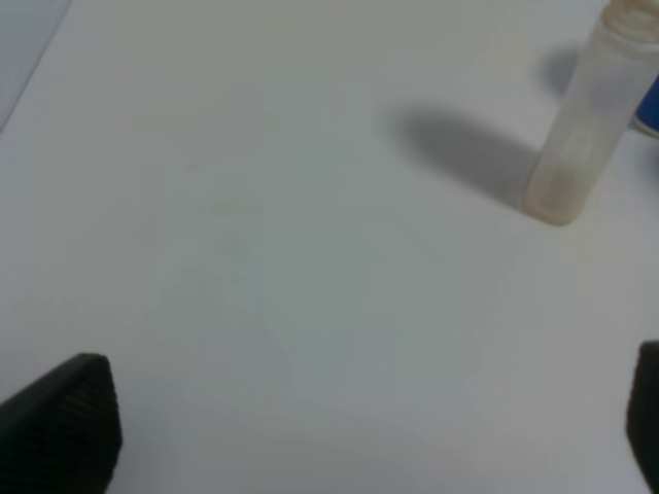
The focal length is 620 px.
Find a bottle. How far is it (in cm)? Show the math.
Pixel: (587, 124)
Endpoints: (565, 94), (628, 125)
Size in pixels = sqrt((628 - 565)^2 + (125 - 94)^2) = 70 px
Real size ≈ 4.1 cm
Distance from the camera = focal length * real size / size in pixels = 620 * 4.1 / 70 = 36.3 cm
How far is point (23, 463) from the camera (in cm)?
9.2
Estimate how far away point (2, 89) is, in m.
0.490
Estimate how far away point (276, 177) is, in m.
0.453
